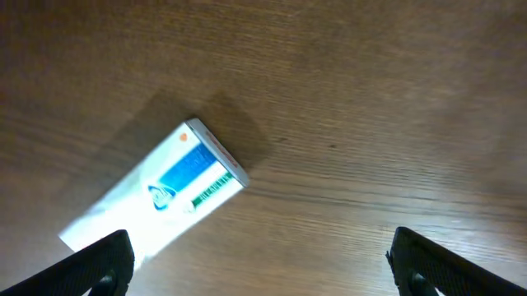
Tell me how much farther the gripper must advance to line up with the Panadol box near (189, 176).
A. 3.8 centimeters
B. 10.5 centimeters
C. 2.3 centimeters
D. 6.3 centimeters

D

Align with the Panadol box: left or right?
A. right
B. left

B

